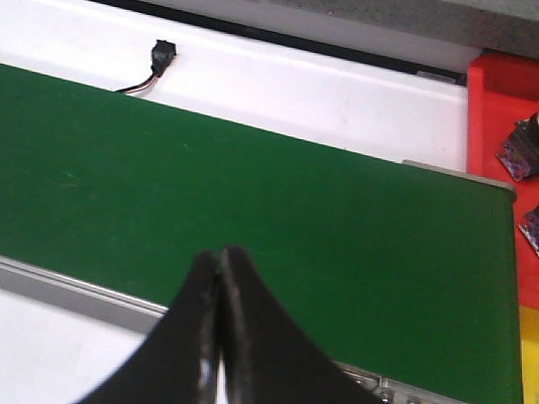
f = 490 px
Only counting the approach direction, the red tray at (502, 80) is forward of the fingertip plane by 358 mm.
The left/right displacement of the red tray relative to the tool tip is 268 mm right.
